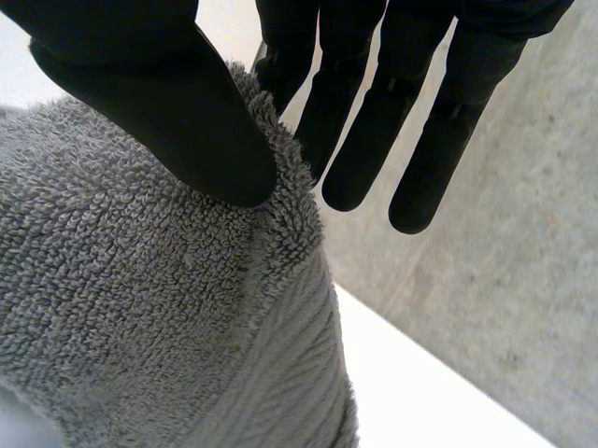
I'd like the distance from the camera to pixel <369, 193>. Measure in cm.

72.5cm.

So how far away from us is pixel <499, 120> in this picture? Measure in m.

0.593m.

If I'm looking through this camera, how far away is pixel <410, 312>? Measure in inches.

26.4in.

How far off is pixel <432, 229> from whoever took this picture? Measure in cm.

65.3cm.

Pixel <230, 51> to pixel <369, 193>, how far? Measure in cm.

46.5cm.

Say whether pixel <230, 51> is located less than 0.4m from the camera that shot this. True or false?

False.

